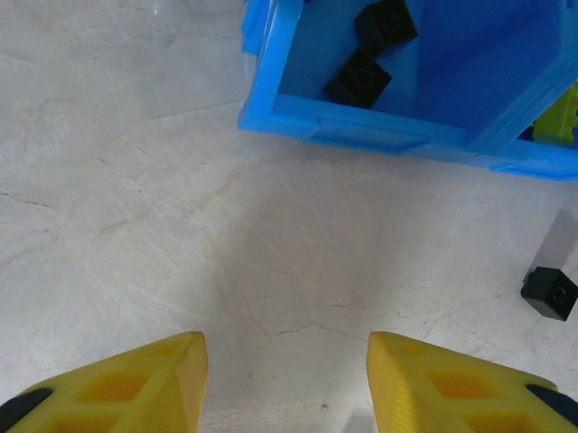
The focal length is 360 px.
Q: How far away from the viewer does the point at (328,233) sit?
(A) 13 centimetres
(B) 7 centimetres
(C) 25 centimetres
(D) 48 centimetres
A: C
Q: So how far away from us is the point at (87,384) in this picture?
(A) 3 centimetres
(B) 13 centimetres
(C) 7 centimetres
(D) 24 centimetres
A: C
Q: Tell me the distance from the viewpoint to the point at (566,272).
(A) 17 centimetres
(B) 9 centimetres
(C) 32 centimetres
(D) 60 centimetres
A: C
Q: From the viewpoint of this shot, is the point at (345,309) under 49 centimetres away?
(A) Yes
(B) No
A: A
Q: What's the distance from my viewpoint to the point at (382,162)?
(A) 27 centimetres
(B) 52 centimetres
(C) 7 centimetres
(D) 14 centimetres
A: A
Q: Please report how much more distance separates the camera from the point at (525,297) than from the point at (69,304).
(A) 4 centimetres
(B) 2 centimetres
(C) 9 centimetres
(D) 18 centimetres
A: C
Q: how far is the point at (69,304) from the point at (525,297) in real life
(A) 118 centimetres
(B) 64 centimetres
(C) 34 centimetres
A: C
